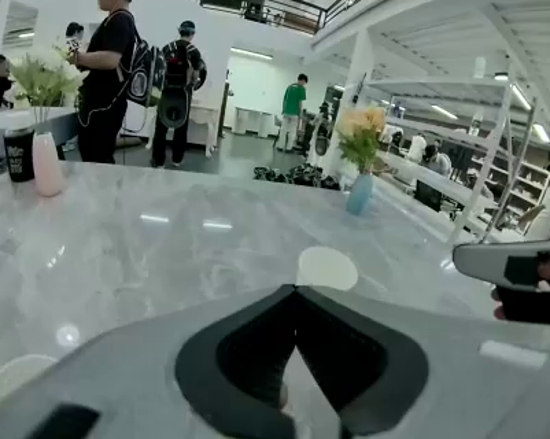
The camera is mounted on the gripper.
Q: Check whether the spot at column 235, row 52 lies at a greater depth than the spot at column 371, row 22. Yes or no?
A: yes
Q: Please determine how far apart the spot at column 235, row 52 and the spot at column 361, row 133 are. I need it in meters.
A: approx. 5.45 meters
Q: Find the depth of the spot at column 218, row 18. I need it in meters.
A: approx. 2.54 meters
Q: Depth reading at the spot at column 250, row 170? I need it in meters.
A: approx. 2.91 meters
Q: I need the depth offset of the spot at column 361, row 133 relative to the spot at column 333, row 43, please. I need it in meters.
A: approx. -2.42 meters
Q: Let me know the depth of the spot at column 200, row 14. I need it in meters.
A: approx. 2.27 meters
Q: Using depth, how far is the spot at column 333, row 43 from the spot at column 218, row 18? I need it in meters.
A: approx. 2.14 meters
